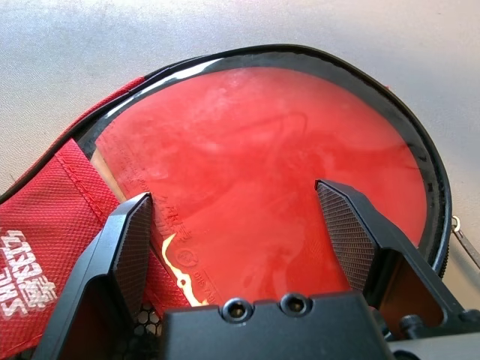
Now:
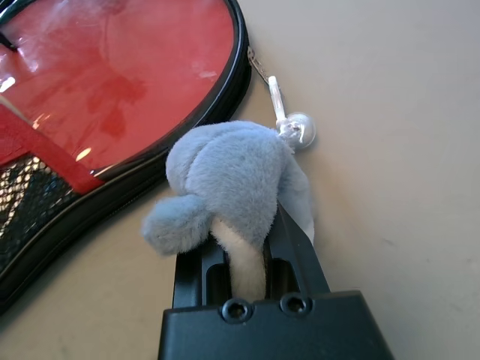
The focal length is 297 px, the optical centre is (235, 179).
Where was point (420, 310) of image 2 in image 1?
out of view
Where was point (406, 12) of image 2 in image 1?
out of view
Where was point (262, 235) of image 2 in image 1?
out of view
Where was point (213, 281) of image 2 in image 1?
on the gripper
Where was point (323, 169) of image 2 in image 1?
out of view
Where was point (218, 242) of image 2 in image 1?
out of view
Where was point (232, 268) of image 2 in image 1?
out of view
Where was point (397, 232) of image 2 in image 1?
out of view
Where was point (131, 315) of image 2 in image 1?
out of view
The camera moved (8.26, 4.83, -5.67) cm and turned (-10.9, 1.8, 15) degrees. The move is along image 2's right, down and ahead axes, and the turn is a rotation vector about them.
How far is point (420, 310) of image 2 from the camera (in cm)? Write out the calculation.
Same point in image 1: out of view, so can't triangulate
Depth by eye ≈ 15.6 cm
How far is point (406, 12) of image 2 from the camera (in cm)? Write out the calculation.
Same point in image 1: out of view, so can't triangulate
Depth by eye ≈ 20.7 cm
